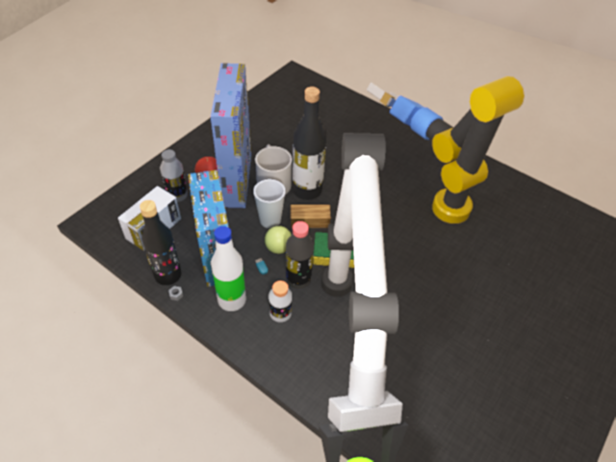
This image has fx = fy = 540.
The bottle at (227, 271) and the cup at (269, 209) are twenty-four centimetres apart.
The distance between the camera and the box at (207, 215) comes out to one hundred six centimetres.
The picture puts the cup at (269, 209) at a depth of one hundred twenty-two centimetres.
From the lens, the bottle at (227, 271) is about one hundred three centimetres away.
From the lens, the point at (518, 461) is about ninety-seven centimetres away.
